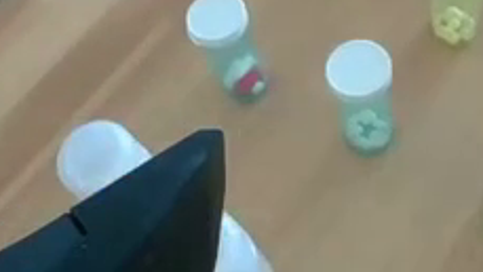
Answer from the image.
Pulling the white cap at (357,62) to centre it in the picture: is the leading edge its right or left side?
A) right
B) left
B) left
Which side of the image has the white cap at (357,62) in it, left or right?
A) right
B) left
A) right
